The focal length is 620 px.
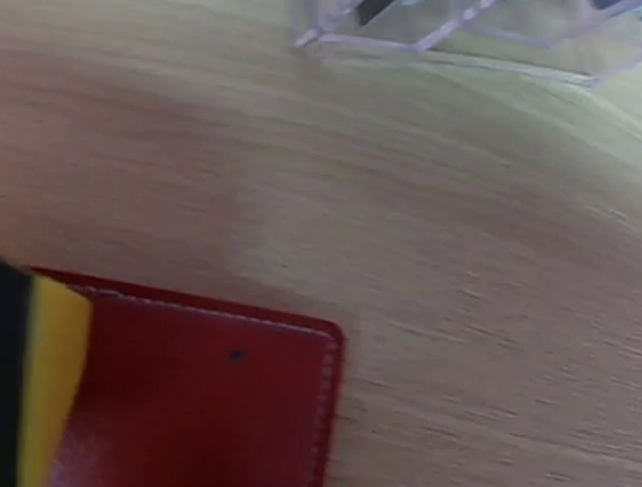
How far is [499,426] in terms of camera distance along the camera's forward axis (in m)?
0.147

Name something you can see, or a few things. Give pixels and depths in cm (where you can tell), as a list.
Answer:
- clear slotted rack (521, 18)
- card holder (215, 433): 12.1 cm

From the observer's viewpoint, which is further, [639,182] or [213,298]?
[639,182]

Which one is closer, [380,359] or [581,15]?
[380,359]

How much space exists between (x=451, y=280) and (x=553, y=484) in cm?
6.2

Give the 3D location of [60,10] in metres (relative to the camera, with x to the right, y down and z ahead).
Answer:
(-0.070, -0.068, 0.151)

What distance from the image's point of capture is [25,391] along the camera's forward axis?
2.96 inches

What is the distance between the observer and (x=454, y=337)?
0.490 feet

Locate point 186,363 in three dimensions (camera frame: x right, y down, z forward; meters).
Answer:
(-0.028, 0.024, 0.123)

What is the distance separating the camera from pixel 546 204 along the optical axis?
163 millimetres

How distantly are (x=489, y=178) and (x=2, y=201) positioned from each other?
12.6 centimetres

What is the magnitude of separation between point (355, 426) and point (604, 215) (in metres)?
0.096

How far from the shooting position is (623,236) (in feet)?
0.545

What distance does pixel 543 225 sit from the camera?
0.161m

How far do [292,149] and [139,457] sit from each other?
8.2 cm

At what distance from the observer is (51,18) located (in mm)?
150

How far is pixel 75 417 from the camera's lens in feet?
0.376
